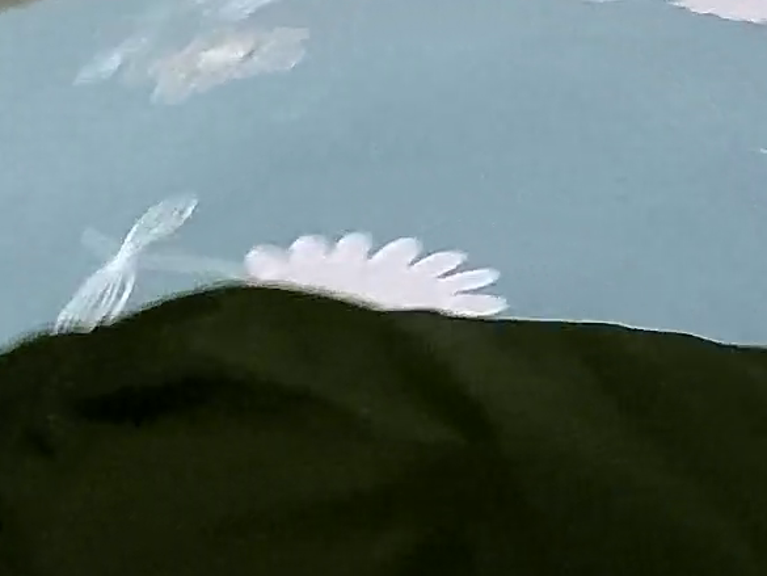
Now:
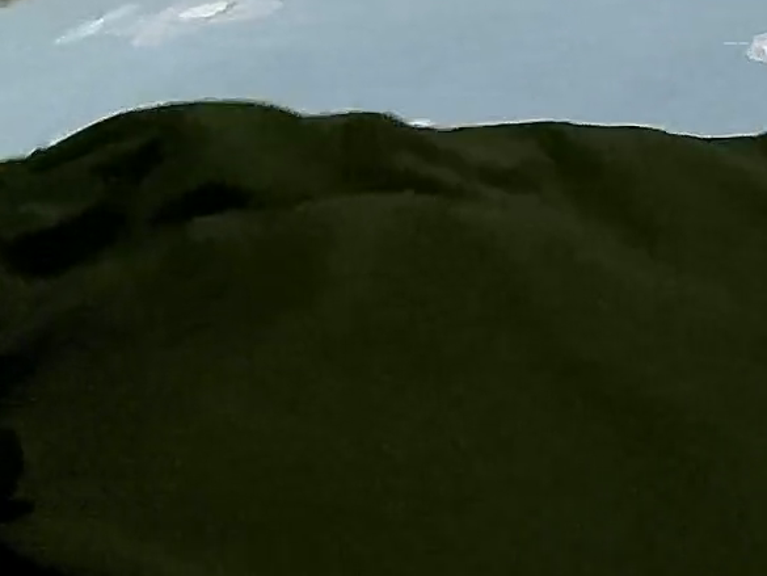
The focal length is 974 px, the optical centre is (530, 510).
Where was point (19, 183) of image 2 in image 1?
[69, 367]
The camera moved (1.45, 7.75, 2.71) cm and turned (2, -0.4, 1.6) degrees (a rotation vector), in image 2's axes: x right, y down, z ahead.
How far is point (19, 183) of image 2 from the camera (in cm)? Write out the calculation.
Match in image 1: (69, 367)
Lens distortion: too large to triangulate
Depth by eye ≈ 28.7 cm
